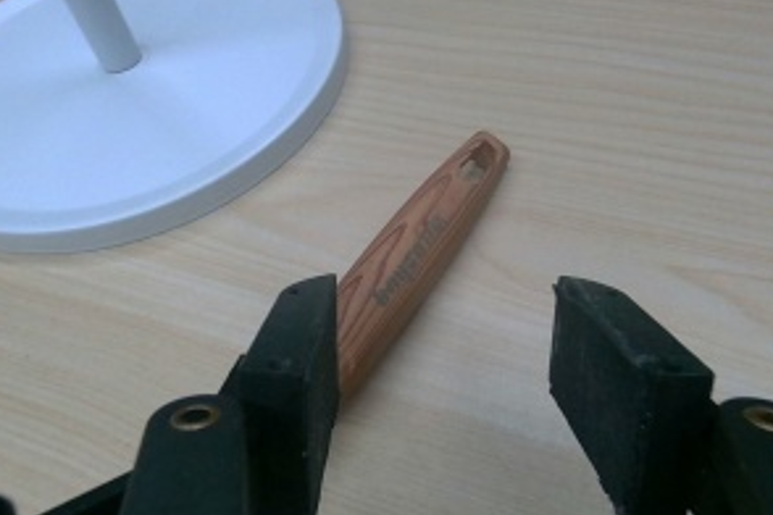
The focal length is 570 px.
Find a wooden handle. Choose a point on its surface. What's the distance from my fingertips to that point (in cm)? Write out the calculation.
Where the fingertips would meet: at (441, 316), depth ≈ 11.2 cm
Wooden handle: at (387, 282), depth ≈ 17.5 cm
Ahead = object depth − fingertip depth = 17.5 − 11.2 = 6.3 cm
Right of the fingertips ≈ -1.1 cm
Down from the fingertips ≈ -0.7 cm
Distance = √(ahead² + right² + down²) = √(6.3² + (-1.1)² + (-0.7)²) = 6.4 cm
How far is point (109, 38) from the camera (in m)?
0.249
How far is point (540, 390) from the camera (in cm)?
17.0
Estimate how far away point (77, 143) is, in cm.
23.6
